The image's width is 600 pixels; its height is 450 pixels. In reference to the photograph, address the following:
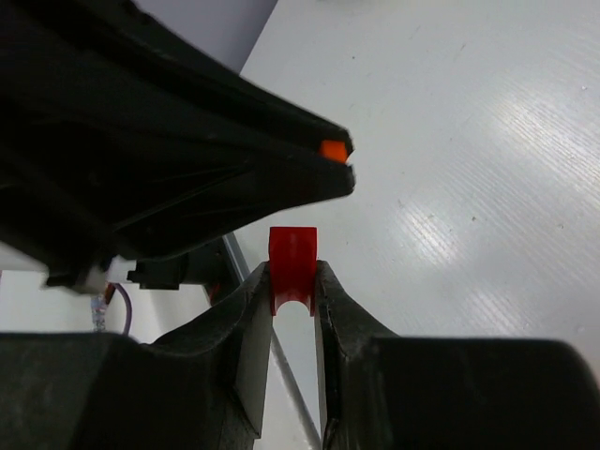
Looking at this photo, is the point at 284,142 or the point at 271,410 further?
the point at 284,142

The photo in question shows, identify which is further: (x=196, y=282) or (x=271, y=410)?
(x=196, y=282)

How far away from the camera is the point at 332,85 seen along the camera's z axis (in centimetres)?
47.3

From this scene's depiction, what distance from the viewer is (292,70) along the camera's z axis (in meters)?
0.543

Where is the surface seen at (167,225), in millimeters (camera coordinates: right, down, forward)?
(-51, 1, 133)

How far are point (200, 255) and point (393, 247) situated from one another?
0.317 metres

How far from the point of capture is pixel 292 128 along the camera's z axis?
0.393 ft

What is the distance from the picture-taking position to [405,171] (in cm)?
37.1

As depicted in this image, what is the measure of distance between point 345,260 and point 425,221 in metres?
0.104

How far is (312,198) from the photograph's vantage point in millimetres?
133

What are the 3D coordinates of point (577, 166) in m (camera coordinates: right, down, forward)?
(0.195, -0.041, 0.262)

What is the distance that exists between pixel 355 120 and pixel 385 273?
183 mm

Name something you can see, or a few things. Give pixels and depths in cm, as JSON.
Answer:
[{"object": "red arched lego", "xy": [292, 263], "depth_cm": 12.6}, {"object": "orange brick", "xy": [332, 148], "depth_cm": 12.5}]

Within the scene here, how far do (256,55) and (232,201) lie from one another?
0.576 metres

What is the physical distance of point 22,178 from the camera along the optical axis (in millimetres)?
96

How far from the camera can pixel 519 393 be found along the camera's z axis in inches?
1.22

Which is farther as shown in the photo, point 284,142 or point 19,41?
point 284,142

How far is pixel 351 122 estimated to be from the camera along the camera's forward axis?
17.23 inches
